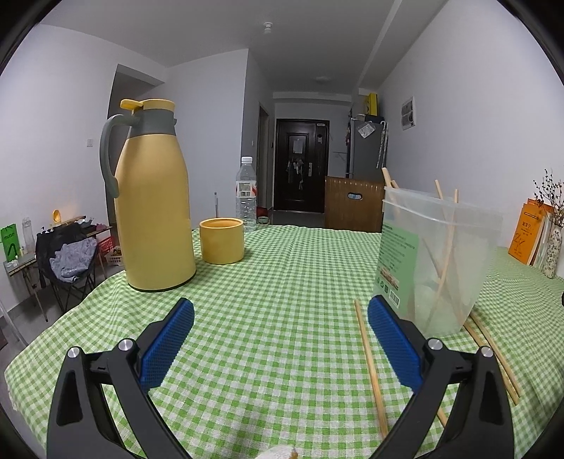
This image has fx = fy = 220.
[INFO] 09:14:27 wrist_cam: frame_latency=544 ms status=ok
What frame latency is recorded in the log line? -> 544 ms
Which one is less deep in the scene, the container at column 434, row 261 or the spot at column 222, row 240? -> the container
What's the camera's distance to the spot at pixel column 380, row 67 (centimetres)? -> 207.4 centimetres
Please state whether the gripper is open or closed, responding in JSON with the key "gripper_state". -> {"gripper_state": "open"}
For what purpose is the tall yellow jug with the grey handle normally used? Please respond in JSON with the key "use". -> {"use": "keeping beverages hot or cold and pouring them"}
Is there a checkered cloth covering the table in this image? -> Yes, there is.
